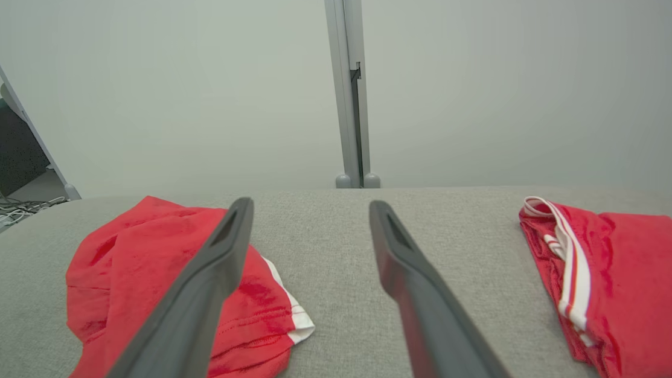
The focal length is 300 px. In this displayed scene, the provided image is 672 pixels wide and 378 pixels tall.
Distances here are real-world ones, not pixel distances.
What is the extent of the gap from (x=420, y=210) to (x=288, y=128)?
1.406ft

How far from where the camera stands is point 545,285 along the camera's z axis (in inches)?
9.86

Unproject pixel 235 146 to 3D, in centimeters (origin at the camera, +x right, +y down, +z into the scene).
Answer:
(-26.0, -11.1, 74.6)

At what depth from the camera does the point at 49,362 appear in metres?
0.226

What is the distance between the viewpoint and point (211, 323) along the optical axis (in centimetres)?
6.7

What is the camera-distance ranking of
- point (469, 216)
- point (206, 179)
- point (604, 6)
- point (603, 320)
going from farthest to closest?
point (206, 179), point (604, 6), point (469, 216), point (603, 320)

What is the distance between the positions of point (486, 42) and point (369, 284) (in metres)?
0.510

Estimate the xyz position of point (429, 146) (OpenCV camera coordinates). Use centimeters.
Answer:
(20.4, -9.4, 66.4)

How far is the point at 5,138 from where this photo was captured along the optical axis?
4.893 feet

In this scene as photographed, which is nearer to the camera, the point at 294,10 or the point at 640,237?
the point at 640,237

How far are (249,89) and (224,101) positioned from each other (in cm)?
7.4

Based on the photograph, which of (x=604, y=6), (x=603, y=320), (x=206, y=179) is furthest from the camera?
(x=206, y=179)

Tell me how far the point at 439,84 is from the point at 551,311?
474 mm

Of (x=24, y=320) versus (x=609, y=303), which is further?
(x=24, y=320)

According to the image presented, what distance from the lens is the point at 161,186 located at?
0.862 m

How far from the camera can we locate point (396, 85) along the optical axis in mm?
612

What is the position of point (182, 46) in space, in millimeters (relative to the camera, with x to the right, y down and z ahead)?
(-349, -324, 641)

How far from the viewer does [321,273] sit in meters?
0.286

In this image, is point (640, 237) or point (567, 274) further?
point (640, 237)

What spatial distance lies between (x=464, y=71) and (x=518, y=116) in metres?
0.144

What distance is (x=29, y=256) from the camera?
369mm

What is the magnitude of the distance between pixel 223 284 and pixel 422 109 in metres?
0.618

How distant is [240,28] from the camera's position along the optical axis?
0.604m
